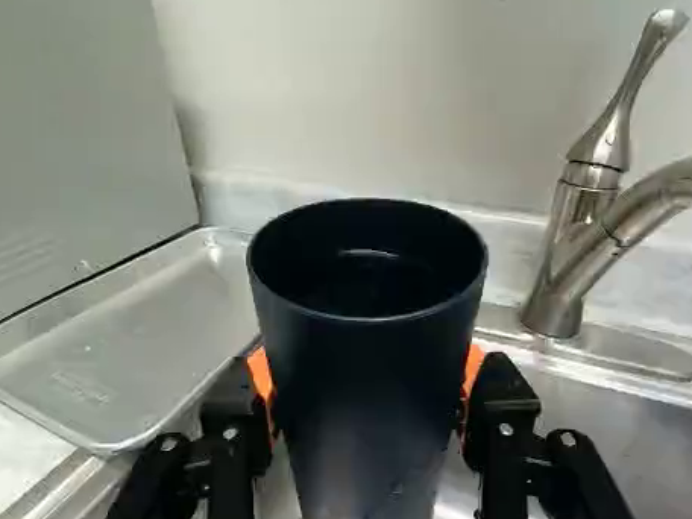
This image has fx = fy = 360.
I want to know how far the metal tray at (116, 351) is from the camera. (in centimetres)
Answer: 35.6 centimetres.
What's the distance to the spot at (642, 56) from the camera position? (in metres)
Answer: The spot at (642, 56) sits about 0.242 metres away.
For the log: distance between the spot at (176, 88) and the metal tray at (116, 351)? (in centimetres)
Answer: The distance is about 38.7 centimetres.
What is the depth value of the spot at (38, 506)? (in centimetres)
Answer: The depth is 22.6 centimetres.
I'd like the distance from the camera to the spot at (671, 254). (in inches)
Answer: It's about 13.9 inches away.
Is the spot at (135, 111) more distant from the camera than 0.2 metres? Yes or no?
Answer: yes
